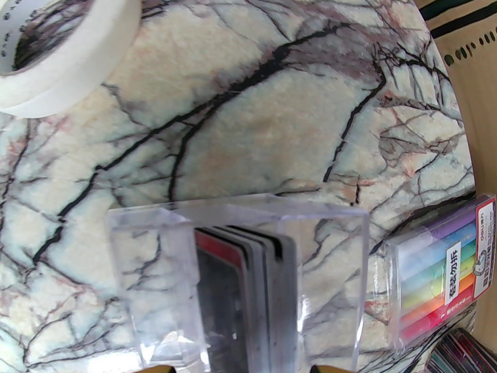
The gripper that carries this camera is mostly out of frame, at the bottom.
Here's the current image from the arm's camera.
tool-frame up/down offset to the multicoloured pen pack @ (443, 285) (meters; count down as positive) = 0.044
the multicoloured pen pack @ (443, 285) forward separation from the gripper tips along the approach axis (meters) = 0.074
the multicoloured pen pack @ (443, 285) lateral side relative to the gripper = right
